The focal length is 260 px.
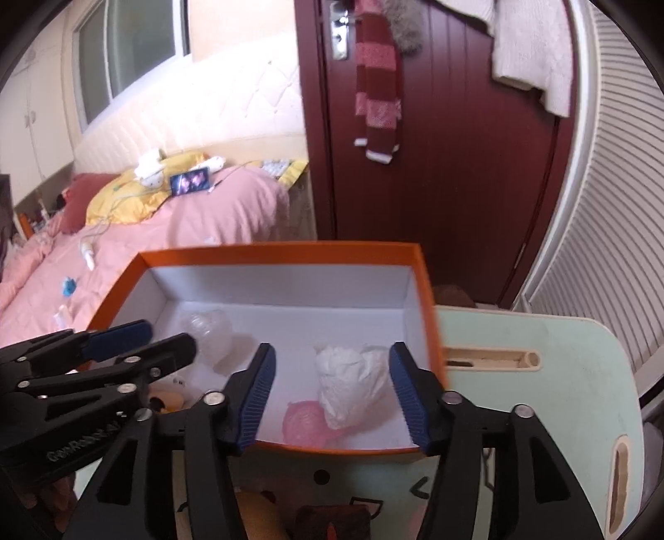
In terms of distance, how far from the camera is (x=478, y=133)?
0.53m

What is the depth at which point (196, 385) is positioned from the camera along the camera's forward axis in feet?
0.55

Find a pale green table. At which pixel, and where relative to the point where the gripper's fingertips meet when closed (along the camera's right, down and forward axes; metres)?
(535, 399), offset (0.156, 0.053, 0.006)

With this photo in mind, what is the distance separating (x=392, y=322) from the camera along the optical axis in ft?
0.66

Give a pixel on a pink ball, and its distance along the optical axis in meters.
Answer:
(307,424), 0.140 meters

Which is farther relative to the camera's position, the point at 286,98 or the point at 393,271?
the point at 286,98

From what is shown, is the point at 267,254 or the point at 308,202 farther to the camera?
the point at 308,202

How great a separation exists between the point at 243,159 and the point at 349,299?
79.4 centimetres

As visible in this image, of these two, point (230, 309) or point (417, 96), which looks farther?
point (417, 96)

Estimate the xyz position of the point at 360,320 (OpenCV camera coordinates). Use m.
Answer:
(0.023, 0.030, 0.204)

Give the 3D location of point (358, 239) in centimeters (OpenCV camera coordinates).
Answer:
(9.3, -15.6, 88.9)

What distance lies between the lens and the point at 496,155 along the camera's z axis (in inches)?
21.46

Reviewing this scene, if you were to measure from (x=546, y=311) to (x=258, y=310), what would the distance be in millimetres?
869

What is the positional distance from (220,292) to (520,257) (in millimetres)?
910

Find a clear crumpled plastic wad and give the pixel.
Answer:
(210, 332)

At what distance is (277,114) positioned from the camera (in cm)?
64.6

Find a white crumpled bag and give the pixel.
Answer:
[349, 384]

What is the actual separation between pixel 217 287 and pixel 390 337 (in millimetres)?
151

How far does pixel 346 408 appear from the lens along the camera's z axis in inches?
5.14

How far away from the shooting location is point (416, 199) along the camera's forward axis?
725 mm

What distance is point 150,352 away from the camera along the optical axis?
0.322 ft
